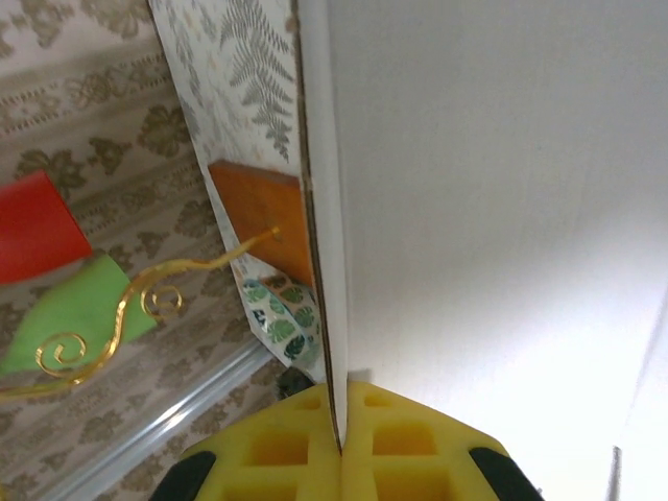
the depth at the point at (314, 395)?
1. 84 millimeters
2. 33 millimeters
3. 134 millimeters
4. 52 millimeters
1
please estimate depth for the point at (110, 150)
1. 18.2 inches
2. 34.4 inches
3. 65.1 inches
1
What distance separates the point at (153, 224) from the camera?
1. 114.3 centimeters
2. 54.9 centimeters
2
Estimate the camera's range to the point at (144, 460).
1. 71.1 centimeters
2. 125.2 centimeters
1
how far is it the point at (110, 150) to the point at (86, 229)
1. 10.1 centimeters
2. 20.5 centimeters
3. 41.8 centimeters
1
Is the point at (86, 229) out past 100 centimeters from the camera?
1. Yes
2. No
2
